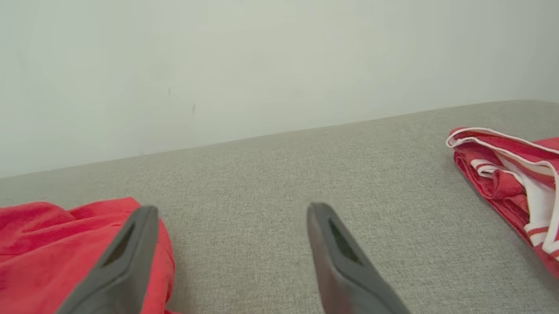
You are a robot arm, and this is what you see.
Query: Which one is closer up, the surface at column 79, row 1 or the surface at column 103, row 278? Return JSON.
Result: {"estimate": "surface at column 103, row 278"}
Query: What's the distance from my viewpoint to the surface at column 29, row 310, in meters? Return JSON.
Result: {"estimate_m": 0.201}
Query: I want to know how far the surface at column 381, row 226 is from the camera. Answer in meters. Return JSON.
Result: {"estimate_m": 0.287}
Query: Which is further off, the surface at column 453, row 56 or the surface at column 118, row 173? Return JSON.
Result: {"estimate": "surface at column 453, row 56"}
Query: Range to the surface at column 95, row 296, in meters? Return JSON.
Result: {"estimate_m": 0.071}
